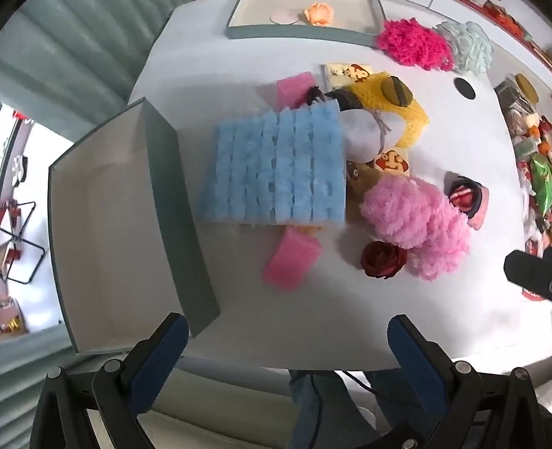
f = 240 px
Q1. Which one is more in the foreground, the spot at (384, 190) or the spot at (395, 278)?
A: the spot at (384, 190)
B: the spot at (395, 278)
A1. A

Q2. What's the straight distance from the spot at (384, 190) over to the spot at (135, 104)?
A: 30 cm
B: 17 cm
C: 51 cm
A2. A

Q3. Please compute the straight-line distance between the spot at (321, 239) and the spot at (216, 121).
A: 11 cm
B: 22 cm
C: 94 cm
D: 45 cm
A3. B

Q4. Estimate the distance from the camera to the spot at (387, 308).
A: 17 cm
B: 11 cm
C: 7 cm
D: 27 cm
A4. D

Q5. Can you see whether the spot at (321, 239) or the spot at (376, 222) is farther from the camera?
A: the spot at (321, 239)
B: the spot at (376, 222)
A5. A

Q6. What is the depth value of the spot at (135, 104)?
A: 68 cm
B: 120 cm
C: 39 cm
D: 22 cm
A6. D

